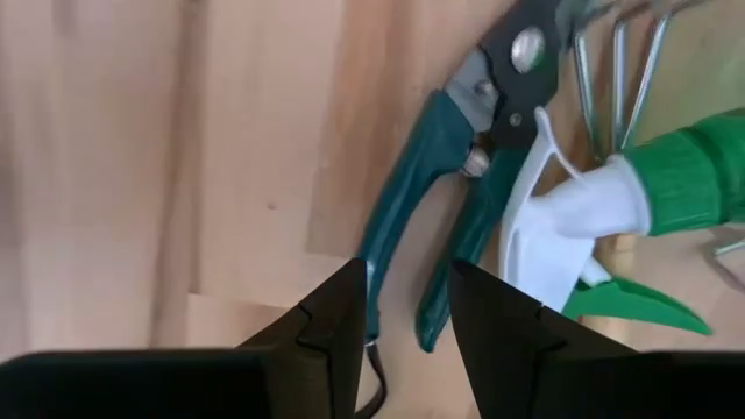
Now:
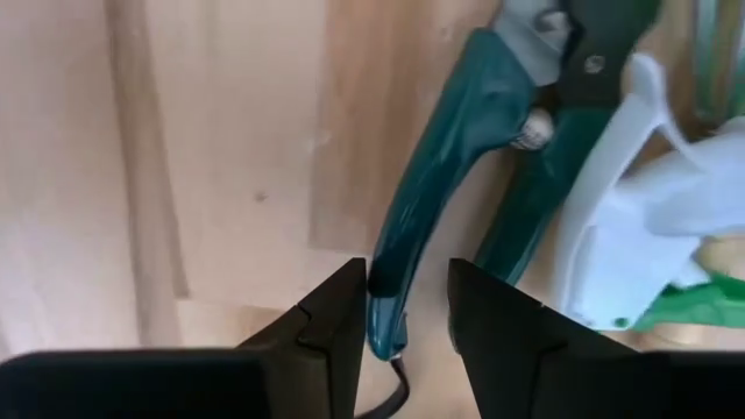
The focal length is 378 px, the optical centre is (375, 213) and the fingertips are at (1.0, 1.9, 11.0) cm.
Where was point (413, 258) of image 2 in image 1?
[383, 262]
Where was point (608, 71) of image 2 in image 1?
[524, 124]
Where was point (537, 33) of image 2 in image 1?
[476, 95]
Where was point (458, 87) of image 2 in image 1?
[420, 130]
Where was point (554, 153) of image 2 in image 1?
[491, 179]
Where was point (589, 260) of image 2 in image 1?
[518, 259]
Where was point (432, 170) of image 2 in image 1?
[400, 190]
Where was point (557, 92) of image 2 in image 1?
[491, 137]
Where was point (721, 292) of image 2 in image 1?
[619, 288]
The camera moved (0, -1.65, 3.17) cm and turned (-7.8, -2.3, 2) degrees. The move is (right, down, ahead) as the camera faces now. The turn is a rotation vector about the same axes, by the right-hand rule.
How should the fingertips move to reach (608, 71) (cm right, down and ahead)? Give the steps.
Same point in image 1: (524, 124)
Lens distortion: small
Without the rotation = (524, 124) rotated by (7.8, 2.3, -2) degrees = (545, 60)
Disparity in x = 545 - 608 = -63 px
Pixels from centre = 545 - 375 = 170 px
Depth = (focal length · move right - pixels from centre · move ahead) / disparity = (378 · 0 - 170 · 3.17) / (-63) = (0 - 538.9) / (-63) = -538.9 / (-63) = 8.6 cm
Right of the camera = (x - centre x) · depth / focal length = (608 - 375) · 8.6 / 378 = 5.3 cm
Down from the camera = (y - centre y) · depth / focal length = (71 - 213) · 8.6 / 378 = -3.2 cm
Offset = (right, down, depth) - fingertips = (5.3, -3.2, 8.6) - (1.0, 1.9, 11.0) = (4.3, -5.1, -2.4) cm
Would the fingertips close on that exact spot? no
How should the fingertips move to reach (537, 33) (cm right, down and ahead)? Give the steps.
Same point in image 1: (476, 95)
Lens distortion: small
Without the rotation = (476, 95) rotated by (7.8, 2.3, -2) degrees = (493, 30)
Disparity in x = 493 - 537 = -44 px
Pixels from centre = 493 - 375 = 118 px
Depth = (focal length · move right - pixels from centre · move ahead) / disparity = (378 · 0 - 118 · 3.17) / (-44) = (0 - 374.06) / (-44) = -374.06 / (-44) = 8.5 cm
Right of the camera = (x - centre x) · depth / focal length = (537 - 375) · 8.5 / 378 = 3.6 cm
Down from the camera = (y - centre y) · depth / focal length = (33 - 213) · 8.5 / 378 = -4.0 cm
Offset = (right, down, depth) - fingertips = (3.6, -4.0, 8.5) - (1.0, 1.9, 11.0) = (2.6, -5.9, -2.5) cm
Would the fingertips close on that exact spot? no
